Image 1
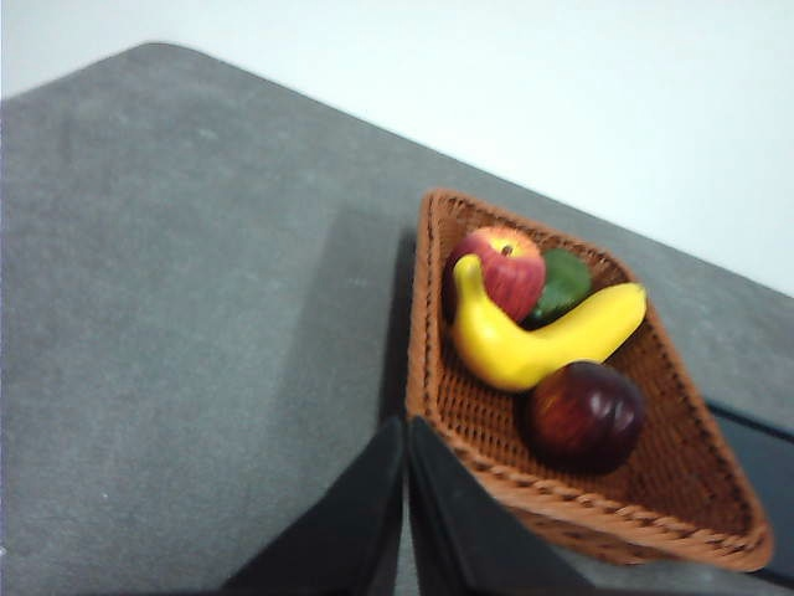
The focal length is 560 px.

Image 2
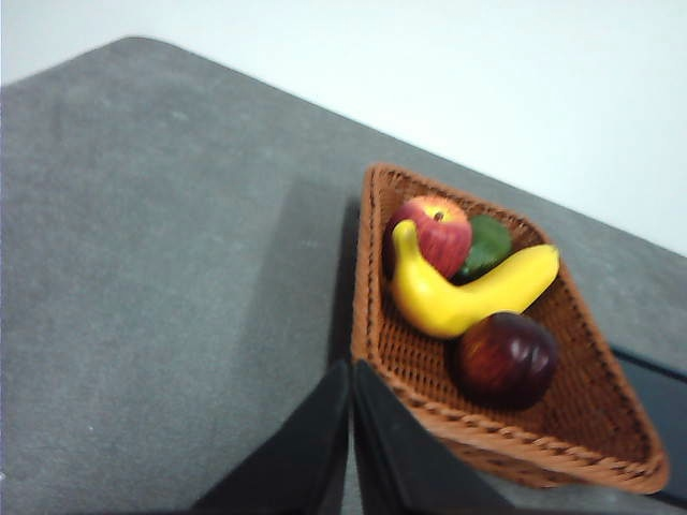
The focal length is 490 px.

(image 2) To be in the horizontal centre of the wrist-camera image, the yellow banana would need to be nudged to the left.
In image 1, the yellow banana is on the right.
